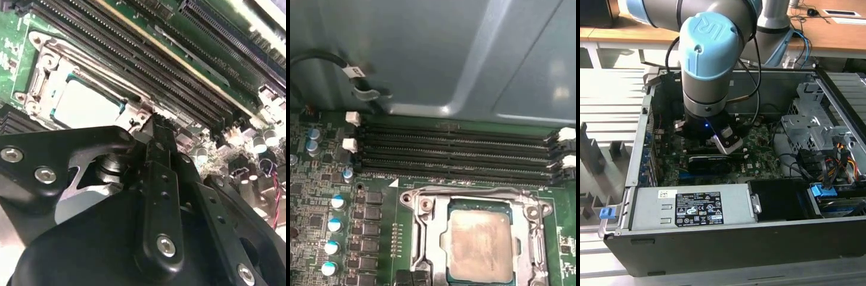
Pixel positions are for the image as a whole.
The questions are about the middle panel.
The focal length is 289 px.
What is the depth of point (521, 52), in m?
0.149
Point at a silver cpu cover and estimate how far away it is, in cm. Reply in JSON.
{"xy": [427, 238], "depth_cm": 18.0}
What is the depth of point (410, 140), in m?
0.206
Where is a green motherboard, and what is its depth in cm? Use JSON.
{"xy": [301, 192], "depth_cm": 19.3}
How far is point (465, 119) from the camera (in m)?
0.215
